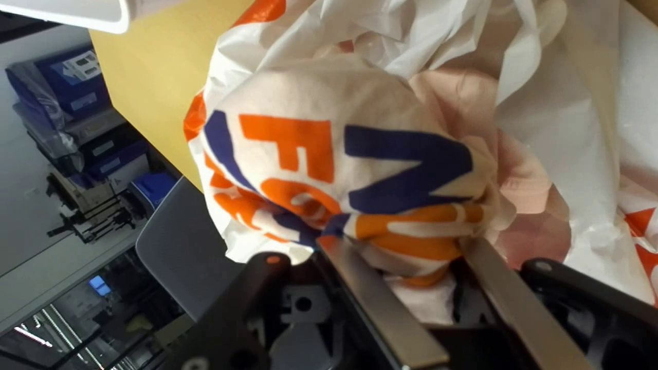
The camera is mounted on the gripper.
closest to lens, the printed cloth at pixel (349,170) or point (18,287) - the printed cloth at pixel (349,170)
